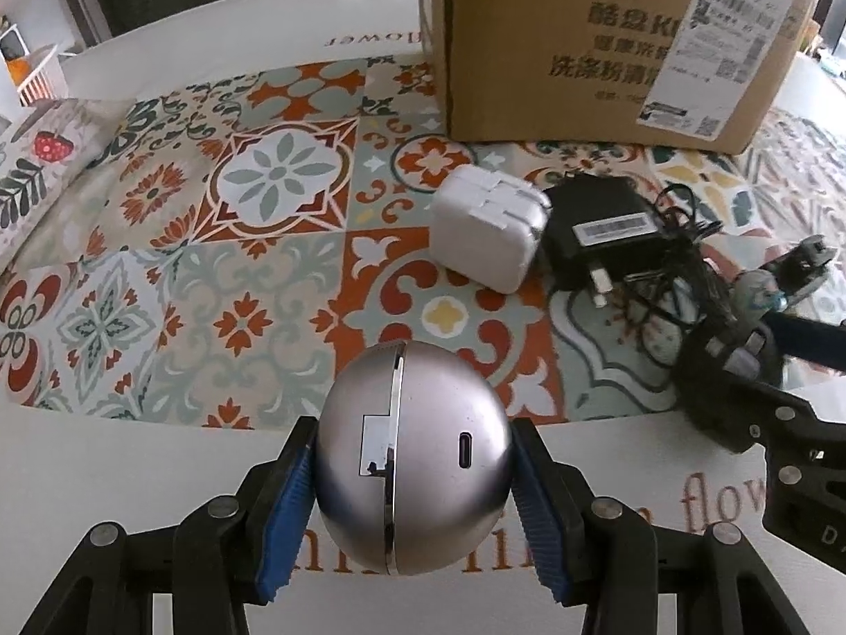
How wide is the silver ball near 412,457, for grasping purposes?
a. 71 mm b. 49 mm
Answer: b
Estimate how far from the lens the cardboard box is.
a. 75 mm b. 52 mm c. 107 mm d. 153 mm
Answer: d
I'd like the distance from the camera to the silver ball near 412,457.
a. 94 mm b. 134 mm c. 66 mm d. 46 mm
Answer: a
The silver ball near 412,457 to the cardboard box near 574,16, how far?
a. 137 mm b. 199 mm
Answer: b
